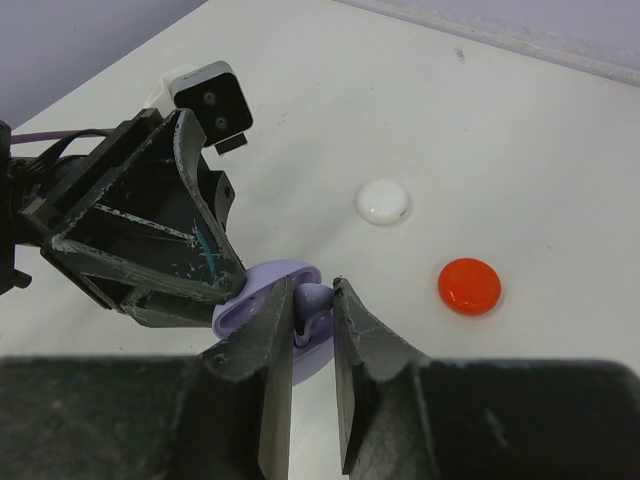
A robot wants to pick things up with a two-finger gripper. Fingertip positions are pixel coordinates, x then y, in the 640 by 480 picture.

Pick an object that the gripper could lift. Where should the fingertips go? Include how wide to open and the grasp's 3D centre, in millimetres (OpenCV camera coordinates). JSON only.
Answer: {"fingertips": [[426, 274], [509, 308]], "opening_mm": 70, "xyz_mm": [122, 41, 324]}

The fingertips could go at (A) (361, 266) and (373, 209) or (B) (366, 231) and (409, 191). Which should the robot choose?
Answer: B

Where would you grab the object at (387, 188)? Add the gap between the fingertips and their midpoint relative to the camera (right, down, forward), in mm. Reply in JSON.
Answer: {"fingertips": [[347, 206], [418, 205]], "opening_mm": 69, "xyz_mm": [61, -35, 383]}

